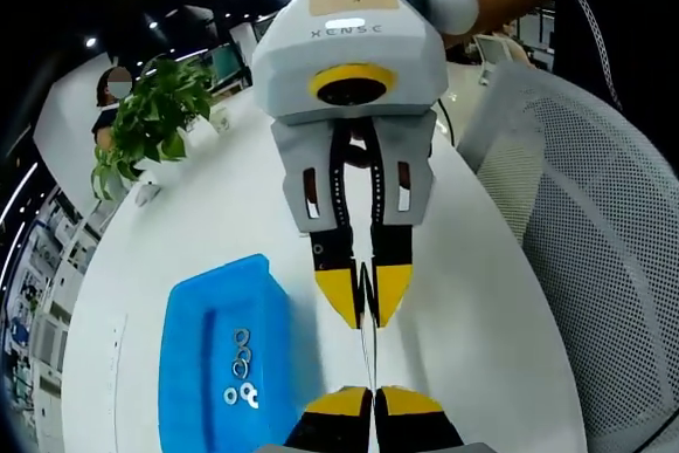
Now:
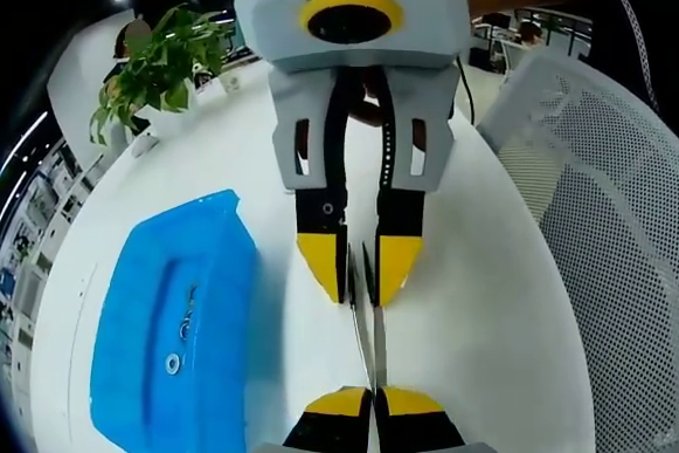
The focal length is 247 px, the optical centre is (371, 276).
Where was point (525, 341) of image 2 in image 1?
[510, 340]
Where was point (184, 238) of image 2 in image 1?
[221, 292]
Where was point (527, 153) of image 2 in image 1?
[506, 164]
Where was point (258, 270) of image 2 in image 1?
[291, 312]
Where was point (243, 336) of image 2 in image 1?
[289, 366]
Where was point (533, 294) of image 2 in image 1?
[515, 300]
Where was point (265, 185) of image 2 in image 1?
[280, 233]
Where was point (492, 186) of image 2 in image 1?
[475, 207]
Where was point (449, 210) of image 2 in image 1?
[439, 238]
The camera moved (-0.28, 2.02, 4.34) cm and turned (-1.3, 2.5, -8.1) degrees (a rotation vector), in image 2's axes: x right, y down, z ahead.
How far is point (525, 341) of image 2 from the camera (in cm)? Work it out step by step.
Match in image 1: (510, 340)
Lens distortion: too large to triangulate
Depth ≈ 12.9 cm
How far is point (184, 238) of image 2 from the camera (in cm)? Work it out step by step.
Match in image 1: (221, 292)
Lens distortion: too large to triangulate
Depth ≈ 15.3 cm
